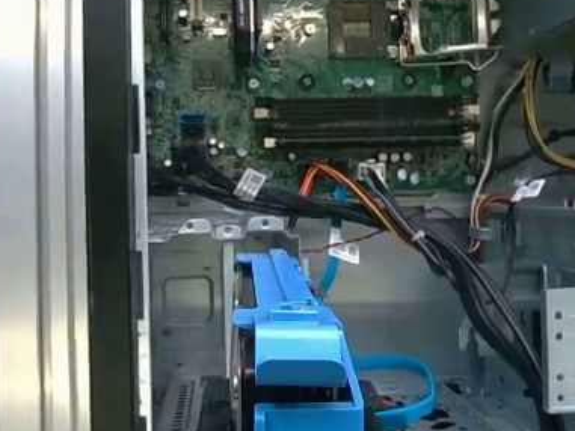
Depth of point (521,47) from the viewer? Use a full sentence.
The scene depth at point (521,47) is 40.2cm.
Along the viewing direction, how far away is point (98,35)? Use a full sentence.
The distance from the camera to point (98,35) is 26.0cm.
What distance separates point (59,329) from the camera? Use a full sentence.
The estimated depth of point (59,329) from the camera is 43.2cm.
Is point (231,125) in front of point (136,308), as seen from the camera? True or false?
false
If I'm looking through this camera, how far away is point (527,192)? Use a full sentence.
Seen from the camera, point (527,192) lies at a depth of 37.4cm.
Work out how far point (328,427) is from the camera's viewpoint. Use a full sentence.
The photo places point (328,427) at a depth of 12.1cm.
